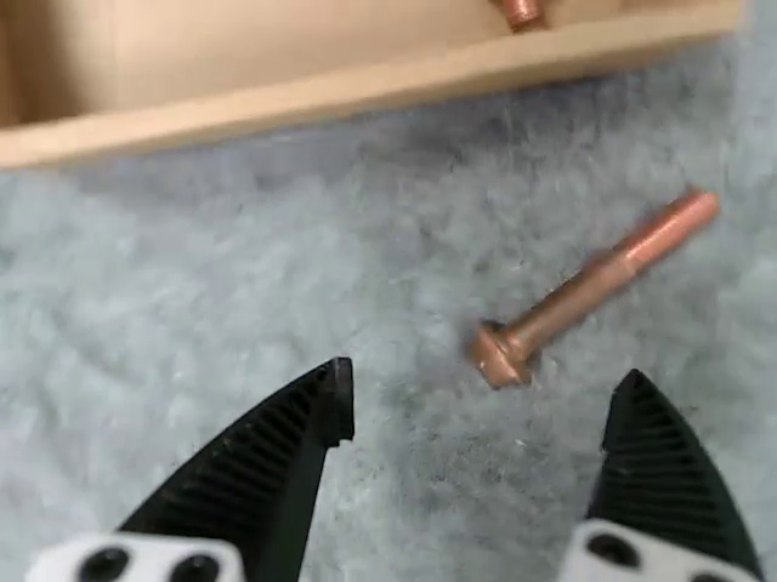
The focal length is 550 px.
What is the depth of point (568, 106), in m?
0.14
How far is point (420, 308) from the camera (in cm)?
14.5
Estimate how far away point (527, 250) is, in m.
0.14
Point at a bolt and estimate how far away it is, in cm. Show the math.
Pixel: (584, 291)
Opposite edges: (478, 368), (712, 219)
Apparent size = √((712 − 478)² + (368 − 219)²) = 277 px
Real size ≈ 7.1 cm
Depth = focal length × real size ÷ apparent size = 550 × 7.1 ÷ 277 = 14.1 cm
